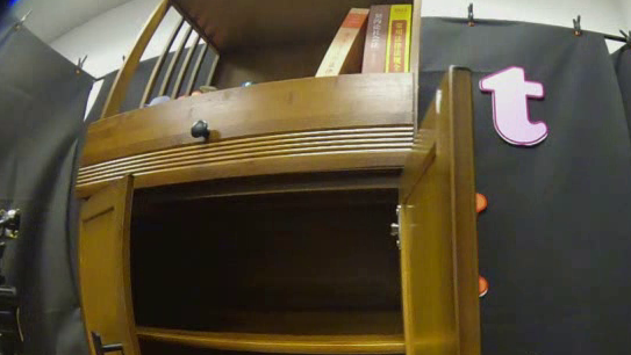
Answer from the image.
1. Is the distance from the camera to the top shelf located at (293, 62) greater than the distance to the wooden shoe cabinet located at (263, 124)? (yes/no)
Yes
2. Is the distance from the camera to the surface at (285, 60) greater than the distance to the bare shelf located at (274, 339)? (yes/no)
Yes
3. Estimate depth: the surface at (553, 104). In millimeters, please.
Approximately 933 mm
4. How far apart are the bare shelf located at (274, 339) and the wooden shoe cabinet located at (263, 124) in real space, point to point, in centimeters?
Approximately 32.8 cm
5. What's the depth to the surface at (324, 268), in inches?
Approximately 32.1 in
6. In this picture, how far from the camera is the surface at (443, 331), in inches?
Approximately 6.3 in
